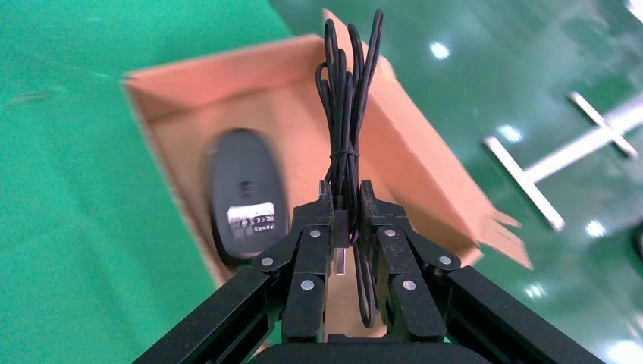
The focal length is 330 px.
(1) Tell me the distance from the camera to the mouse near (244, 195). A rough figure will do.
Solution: 25 cm
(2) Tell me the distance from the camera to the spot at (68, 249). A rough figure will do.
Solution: 23 cm
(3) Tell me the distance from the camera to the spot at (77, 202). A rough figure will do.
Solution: 25 cm
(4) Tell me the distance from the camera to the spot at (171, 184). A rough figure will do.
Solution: 27 cm
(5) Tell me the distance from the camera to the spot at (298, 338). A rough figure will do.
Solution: 7 cm
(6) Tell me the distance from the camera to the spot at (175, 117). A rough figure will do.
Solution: 30 cm
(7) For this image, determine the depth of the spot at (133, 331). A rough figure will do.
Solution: 22 cm
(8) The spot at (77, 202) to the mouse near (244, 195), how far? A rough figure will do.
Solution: 12 cm
